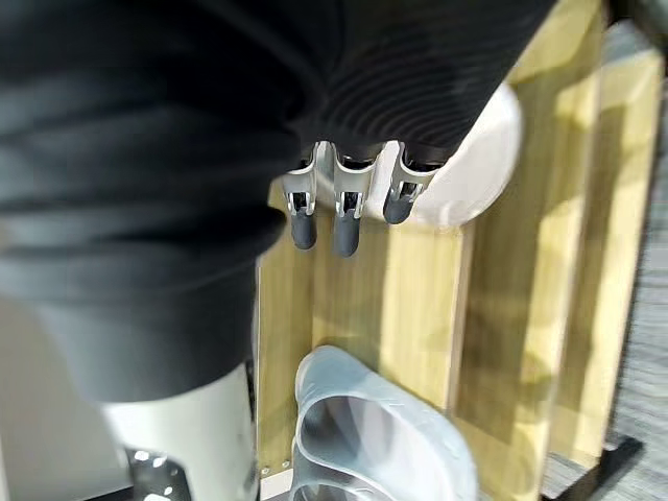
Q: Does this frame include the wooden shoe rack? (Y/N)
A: Y
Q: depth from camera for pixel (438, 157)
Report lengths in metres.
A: 0.103 metres
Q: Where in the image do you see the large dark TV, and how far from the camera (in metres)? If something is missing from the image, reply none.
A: none
